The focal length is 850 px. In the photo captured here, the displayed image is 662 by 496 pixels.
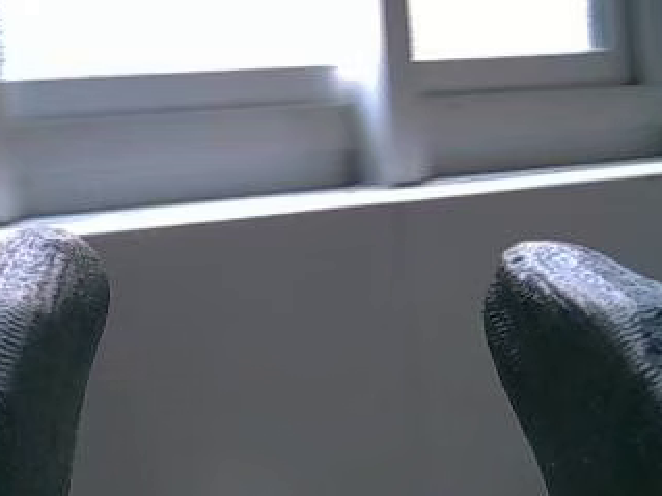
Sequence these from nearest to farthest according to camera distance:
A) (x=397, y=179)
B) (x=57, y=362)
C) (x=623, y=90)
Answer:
(x=57, y=362)
(x=397, y=179)
(x=623, y=90)

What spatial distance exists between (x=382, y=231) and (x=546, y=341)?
247 millimetres

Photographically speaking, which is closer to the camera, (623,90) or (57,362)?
(57,362)

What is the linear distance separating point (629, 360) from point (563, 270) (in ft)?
0.059

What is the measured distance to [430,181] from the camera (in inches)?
16.01

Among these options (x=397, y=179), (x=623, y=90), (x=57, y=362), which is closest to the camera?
(x=57, y=362)

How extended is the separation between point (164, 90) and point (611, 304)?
310 millimetres

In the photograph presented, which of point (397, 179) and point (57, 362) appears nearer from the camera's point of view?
point (57, 362)

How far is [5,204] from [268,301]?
11.5 centimetres

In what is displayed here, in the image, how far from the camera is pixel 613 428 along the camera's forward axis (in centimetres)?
7.8

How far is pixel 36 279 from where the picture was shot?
3.16 inches

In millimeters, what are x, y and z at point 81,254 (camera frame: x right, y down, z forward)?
(-28, 1, 93)

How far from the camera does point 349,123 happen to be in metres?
0.401

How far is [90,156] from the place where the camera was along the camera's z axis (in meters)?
0.360

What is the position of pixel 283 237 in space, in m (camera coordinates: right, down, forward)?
(-0.019, -0.004, 0.323)

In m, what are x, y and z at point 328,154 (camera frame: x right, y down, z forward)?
(-0.002, -0.045, 0.405)

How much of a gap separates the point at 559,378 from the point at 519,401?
0.011 m

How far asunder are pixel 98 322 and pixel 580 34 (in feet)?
1.397

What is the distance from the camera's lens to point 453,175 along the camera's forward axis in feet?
1.432

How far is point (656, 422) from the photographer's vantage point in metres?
0.071

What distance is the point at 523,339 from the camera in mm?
97

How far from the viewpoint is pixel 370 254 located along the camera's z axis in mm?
336
